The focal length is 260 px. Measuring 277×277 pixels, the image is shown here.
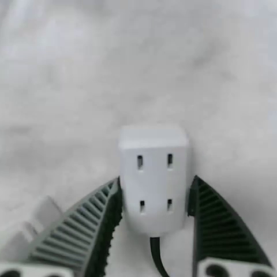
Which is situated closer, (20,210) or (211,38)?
(211,38)

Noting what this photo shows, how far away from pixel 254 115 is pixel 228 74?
23mm

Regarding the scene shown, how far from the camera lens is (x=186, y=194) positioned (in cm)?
12.1

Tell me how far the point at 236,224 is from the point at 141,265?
8.3cm

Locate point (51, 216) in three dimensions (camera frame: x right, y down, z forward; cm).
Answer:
(-4.7, 4.2, 14.1)

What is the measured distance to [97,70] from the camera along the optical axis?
4.36 inches

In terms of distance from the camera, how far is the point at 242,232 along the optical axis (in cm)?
8.8

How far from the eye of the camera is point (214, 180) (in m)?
0.132

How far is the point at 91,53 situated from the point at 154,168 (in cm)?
5.5

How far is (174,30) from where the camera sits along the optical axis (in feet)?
0.340

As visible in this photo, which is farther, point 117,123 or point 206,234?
point 117,123

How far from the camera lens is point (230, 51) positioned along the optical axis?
0.107 m

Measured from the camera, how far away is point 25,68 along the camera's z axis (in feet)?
0.363

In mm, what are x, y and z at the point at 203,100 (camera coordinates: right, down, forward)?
(28, -17, 116)

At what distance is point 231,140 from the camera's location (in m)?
0.123

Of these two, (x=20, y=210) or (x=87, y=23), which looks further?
(x=20, y=210)
